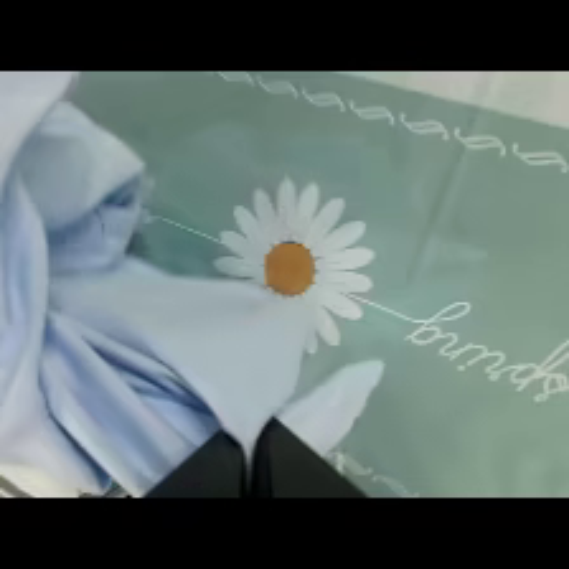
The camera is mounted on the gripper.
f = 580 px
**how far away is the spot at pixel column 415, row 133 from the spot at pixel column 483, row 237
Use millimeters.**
~78 millimeters

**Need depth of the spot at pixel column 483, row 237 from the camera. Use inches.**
~14.3 inches

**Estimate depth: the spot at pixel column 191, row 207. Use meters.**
~0.437 meters

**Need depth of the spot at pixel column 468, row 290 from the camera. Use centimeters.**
~37.1 centimeters

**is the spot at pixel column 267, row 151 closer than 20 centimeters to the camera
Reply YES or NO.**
NO

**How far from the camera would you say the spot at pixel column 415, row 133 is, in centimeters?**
~36.8 centimeters

